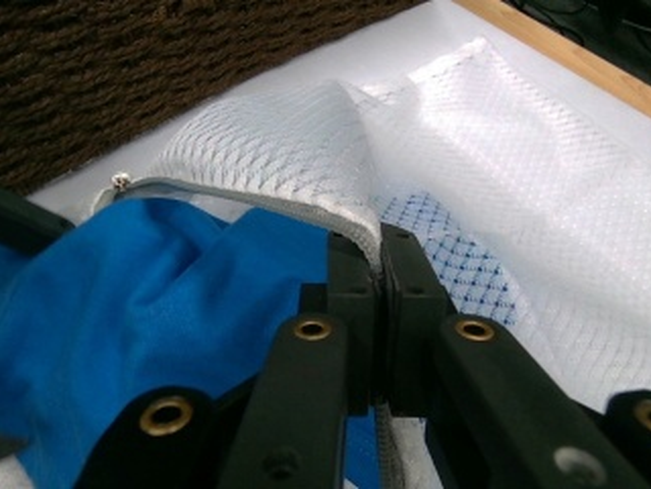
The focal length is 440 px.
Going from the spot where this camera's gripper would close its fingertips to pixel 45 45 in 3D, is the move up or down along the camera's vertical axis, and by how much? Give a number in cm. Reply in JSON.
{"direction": "up", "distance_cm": 9.5}

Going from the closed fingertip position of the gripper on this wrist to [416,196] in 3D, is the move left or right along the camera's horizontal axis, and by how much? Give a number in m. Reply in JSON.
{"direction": "right", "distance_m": 0.041}

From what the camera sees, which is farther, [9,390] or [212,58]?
[212,58]

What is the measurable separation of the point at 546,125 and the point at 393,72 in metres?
0.109

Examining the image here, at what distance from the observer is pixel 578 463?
0.152ft

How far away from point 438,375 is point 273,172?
62mm

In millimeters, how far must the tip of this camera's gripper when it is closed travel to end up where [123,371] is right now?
73

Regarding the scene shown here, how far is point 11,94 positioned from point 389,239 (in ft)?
0.657

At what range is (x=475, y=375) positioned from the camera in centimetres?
6.0

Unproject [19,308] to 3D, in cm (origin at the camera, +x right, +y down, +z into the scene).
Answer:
(-10.0, 2.1, 14.4)

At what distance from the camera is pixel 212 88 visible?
0.279m

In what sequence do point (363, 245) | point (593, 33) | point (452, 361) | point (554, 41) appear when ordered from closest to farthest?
1. point (452, 361)
2. point (363, 245)
3. point (554, 41)
4. point (593, 33)

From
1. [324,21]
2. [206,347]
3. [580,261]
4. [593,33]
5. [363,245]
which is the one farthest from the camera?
[593,33]

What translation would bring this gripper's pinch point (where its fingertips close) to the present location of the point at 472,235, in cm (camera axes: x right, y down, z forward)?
(7.1, -1.1, 12.9)

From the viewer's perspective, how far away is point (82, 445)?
0.117m

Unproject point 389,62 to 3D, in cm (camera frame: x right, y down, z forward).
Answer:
(4.7, -13.2, 31.9)

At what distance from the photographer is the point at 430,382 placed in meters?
0.076

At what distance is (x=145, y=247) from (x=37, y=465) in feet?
0.229

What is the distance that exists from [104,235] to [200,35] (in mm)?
153

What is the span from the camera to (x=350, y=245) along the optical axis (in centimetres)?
9.7

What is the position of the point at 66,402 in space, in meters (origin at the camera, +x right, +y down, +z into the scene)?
(-0.072, 0.044, 0.123)

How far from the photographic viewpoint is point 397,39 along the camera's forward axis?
334 millimetres

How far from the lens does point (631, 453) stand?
5.4 cm

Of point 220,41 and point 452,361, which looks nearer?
point 452,361

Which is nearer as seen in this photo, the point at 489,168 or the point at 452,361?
the point at 452,361

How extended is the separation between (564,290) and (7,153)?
0.288m

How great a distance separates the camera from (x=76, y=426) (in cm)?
11.9
